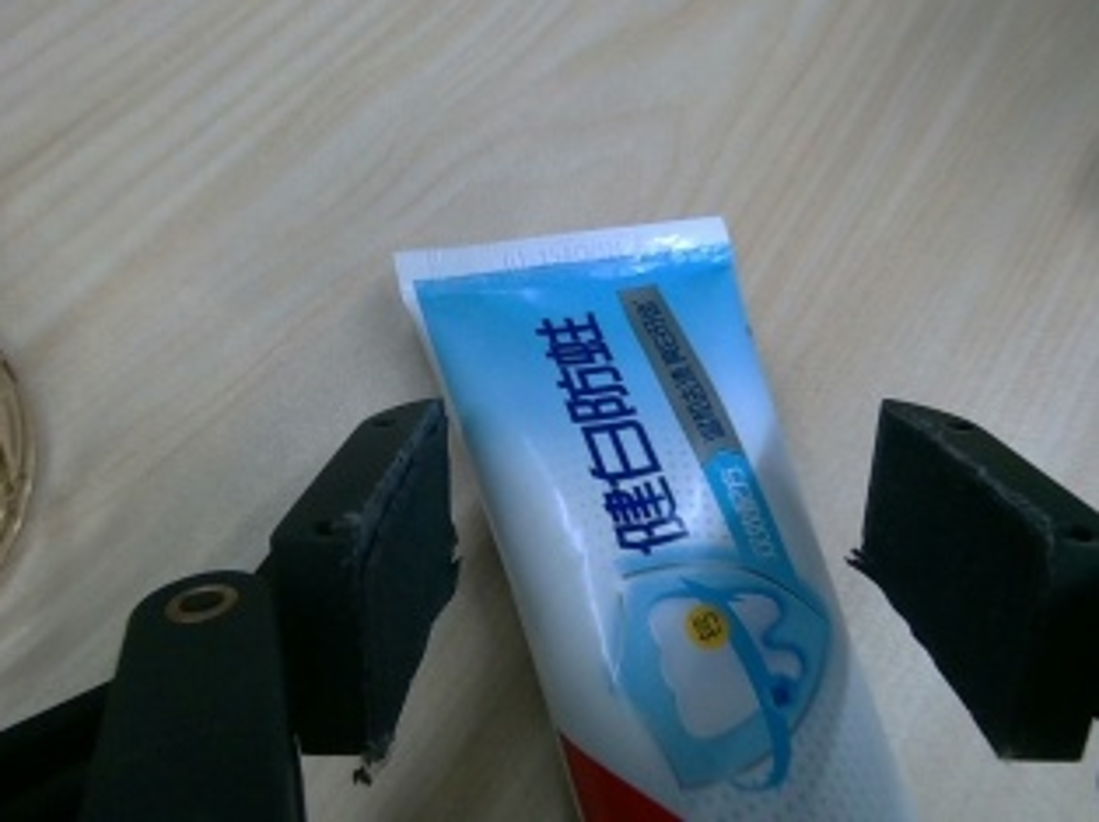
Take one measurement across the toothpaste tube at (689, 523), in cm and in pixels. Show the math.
Real size: about 4.2 cm
Endpoints: (512, 580), (796, 490)
Size in the image = sqrt((796 - 512)^2 + (580 - 490)^2) = 298 px
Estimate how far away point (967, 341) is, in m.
0.146
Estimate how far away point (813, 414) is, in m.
0.137
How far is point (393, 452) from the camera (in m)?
0.080
